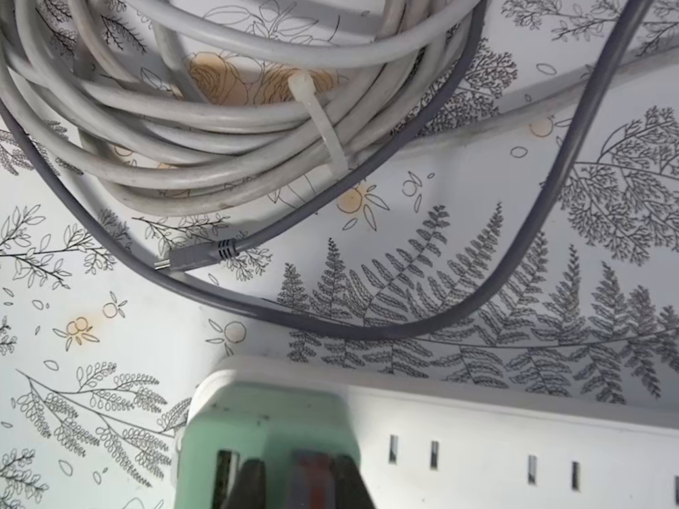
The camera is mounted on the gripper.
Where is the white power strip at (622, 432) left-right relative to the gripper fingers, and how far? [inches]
Right 4 in
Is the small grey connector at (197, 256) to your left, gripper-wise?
Yes
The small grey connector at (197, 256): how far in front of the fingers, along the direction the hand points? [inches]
4 in
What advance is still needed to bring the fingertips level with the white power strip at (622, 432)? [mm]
38 mm
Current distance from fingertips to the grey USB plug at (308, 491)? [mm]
11 mm
